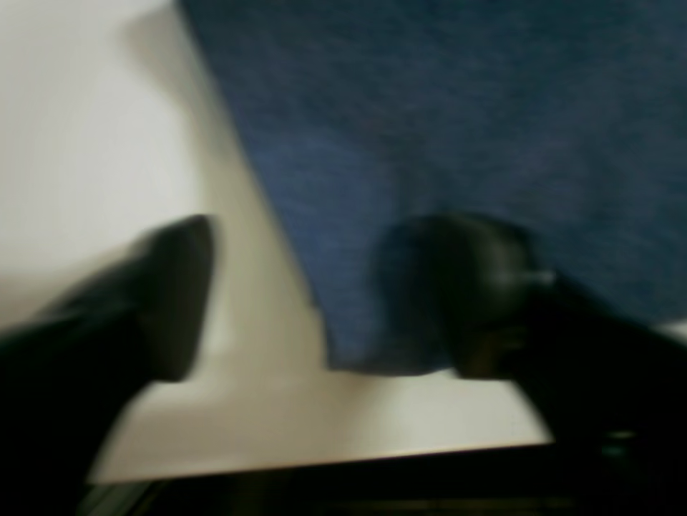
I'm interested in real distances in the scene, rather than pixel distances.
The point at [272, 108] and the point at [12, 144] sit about 117mm from each other.
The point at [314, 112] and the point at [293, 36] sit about 21mm from each other.
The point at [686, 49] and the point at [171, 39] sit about 145mm from each other.
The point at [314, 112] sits 110mm from the camera.
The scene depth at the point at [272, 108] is 110mm.
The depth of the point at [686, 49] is 100mm.
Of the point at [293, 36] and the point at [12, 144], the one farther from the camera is the point at [12, 144].
